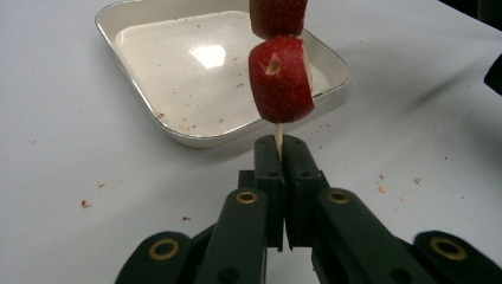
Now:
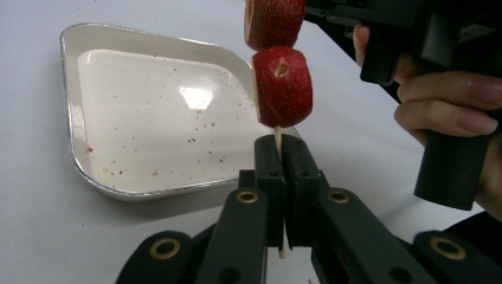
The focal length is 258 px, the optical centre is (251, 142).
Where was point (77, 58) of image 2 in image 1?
[114, 41]
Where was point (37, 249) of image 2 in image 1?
[160, 195]
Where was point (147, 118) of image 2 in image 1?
[195, 77]
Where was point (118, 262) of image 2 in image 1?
[222, 192]
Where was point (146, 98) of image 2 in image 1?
[186, 60]
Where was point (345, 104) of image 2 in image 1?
[369, 13]
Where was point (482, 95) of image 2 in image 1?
out of view
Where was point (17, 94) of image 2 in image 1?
[85, 85]
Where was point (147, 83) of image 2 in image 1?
[180, 46]
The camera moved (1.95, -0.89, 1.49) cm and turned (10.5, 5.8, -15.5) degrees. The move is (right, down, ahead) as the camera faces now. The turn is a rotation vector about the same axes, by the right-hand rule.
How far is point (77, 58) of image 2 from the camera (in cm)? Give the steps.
Match in image 1: (114, 41)
Lens distortion: small
With the camera's turn undone = (114, 41) rotated by (-10.5, -5.8, 15.5) degrees = (116, 53)
Parallax in x = 116 − 77 = 39 px
Pixels from centre = 116 − 251 = -135 px
Depth = (focal length × move right − pixels from centre × move ahead) ÷ parallax = (258 × 1.95 − (-135) × 1.49) ÷ 39 = (503.1 − (-201.15)) ÷ 39 = 704.25 ÷ 39 = 18.1 cm
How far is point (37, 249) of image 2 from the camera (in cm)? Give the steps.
Match in image 1: (160, 195)
Lens distortion: small
With the camera's turn undone = (160, 195) rotated by (-10.5, -5.8, 15.5) degrees = (105, 217)
Parallax in x = 105 − 37 = 68 px
Pixels from centre = 105 − 251 = -146 px
Depth = (focal length × move right − pixels from centre × move ahead) ÷ parallax = (258 × 1.95 − (-146) × 1.49) ÷ 68 = (503.1 − (-217.54)) ÷ 68 = 720.64 ÷ 68 = 10.6 cm
